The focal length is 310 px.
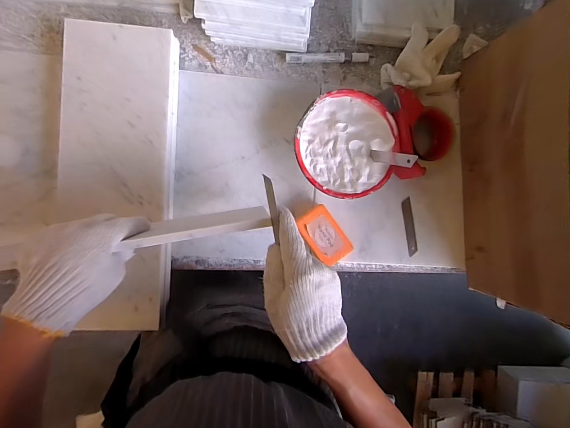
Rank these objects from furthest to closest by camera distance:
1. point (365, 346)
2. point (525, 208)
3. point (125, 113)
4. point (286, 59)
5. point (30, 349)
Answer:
point (365, 346)
point (286, 59)
point (125, 113)
point (525, 208)
point (30, 349)

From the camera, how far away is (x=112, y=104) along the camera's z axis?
455mm

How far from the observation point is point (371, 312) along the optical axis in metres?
1.337

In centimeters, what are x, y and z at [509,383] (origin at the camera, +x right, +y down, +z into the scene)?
(85.8, 64.9, 117.7)

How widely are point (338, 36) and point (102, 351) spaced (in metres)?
1.486

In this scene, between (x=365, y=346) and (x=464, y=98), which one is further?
(x=365, y=346)

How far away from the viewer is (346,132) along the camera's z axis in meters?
0.491

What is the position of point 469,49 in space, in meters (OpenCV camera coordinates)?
(0.335, -0.298, 0.560)

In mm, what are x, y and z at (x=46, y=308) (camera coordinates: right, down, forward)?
(-200, 79, 259)

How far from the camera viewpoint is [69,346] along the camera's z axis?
1237 mm

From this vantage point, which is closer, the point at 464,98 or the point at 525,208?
the point at 525,208

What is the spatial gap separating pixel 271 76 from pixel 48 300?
1.475 feet

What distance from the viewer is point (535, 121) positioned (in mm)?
399

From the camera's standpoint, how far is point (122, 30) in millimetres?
457

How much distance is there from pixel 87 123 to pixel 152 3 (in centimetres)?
22.3

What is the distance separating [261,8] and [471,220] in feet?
1.544

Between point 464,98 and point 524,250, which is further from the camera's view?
point 464,98

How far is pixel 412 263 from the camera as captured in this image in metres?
0.551

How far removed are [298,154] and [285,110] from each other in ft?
0.301

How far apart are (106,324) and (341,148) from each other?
1.451 feet

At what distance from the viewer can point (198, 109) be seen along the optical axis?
50.9cm

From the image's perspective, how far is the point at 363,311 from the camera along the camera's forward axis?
1334mm

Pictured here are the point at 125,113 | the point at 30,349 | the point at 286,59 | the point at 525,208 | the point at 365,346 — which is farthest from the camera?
the point at 365,346
